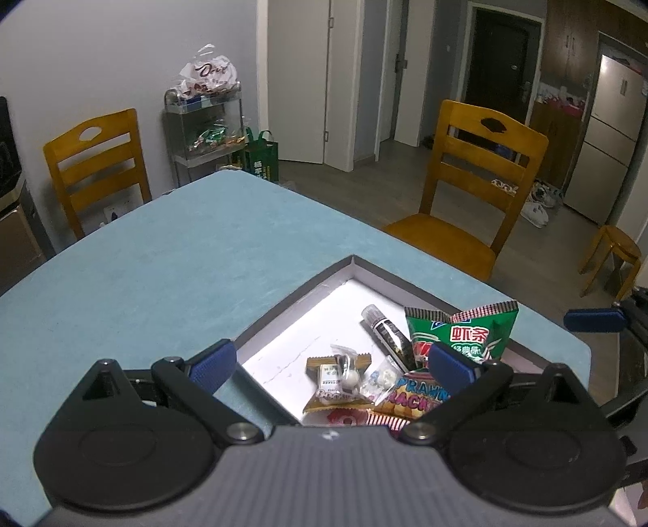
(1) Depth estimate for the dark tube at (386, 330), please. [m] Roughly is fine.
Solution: 0.29 meters.
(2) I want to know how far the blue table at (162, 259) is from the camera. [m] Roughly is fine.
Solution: 0.39 meters.
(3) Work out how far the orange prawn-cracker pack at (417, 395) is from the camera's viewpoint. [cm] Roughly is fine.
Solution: 20 centimeters.
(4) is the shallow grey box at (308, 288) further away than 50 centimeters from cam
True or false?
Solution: False.
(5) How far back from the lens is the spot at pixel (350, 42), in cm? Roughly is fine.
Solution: 176 centimeters.
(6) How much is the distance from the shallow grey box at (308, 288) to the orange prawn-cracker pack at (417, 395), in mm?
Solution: 166 millimeters.
